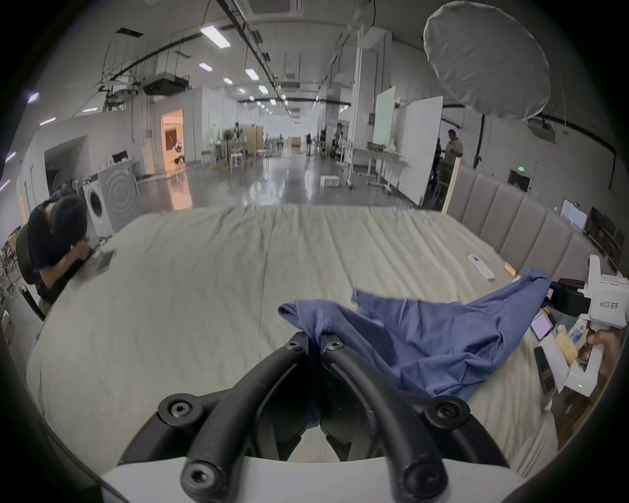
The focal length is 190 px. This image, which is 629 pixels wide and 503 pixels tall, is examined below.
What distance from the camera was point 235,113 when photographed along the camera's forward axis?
17.993 feet

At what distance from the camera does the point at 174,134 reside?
4641mm

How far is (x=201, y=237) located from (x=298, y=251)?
0.37m

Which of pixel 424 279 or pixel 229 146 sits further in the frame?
pixel 229 146

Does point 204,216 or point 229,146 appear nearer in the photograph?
point 204,216

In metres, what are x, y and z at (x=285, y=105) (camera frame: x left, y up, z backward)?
(1.062, 5.353, -5.364)

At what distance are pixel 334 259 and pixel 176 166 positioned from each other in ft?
25.10

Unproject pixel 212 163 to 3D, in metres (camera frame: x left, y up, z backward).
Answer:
(3.228, 2.806, -4.922)

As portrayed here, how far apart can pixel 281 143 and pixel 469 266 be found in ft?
22.04

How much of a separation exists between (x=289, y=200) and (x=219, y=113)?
6122mm

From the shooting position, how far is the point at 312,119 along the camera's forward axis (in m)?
5.71

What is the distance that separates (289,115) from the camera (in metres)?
5.62

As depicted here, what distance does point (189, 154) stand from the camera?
16.721 feet

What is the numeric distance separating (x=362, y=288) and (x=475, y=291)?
404 millimetres

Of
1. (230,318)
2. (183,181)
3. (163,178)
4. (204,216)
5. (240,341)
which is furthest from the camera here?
(163,178)

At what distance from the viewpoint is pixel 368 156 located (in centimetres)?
294.6

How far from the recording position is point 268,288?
432 millimetres

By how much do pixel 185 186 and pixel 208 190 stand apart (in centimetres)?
89.1

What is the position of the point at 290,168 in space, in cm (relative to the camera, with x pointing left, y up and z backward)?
(62.7, 220.3, -453.8)

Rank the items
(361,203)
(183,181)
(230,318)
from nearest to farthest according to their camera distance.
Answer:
(230,318)
(361,203)
(183,181)

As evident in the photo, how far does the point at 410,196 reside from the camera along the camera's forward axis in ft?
9.15

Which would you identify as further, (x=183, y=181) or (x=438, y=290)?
(x=183, y=181)

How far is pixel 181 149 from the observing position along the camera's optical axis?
197.88 inches
